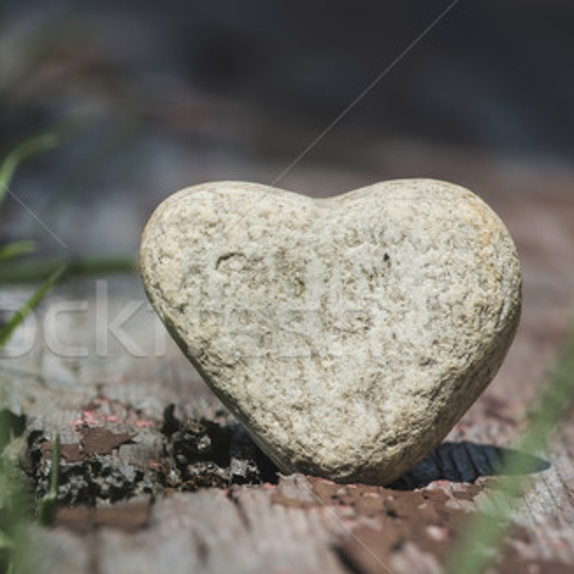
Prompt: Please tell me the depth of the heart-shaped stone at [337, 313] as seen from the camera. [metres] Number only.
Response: 0.187

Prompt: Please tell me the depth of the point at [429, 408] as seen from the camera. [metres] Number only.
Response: 0.186

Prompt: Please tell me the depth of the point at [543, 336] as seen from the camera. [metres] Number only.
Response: 0.268

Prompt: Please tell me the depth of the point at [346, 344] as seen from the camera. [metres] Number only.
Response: 0.187

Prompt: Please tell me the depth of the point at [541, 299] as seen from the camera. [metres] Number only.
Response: 0.286

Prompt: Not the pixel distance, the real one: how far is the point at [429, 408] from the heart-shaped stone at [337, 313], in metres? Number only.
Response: 0.017

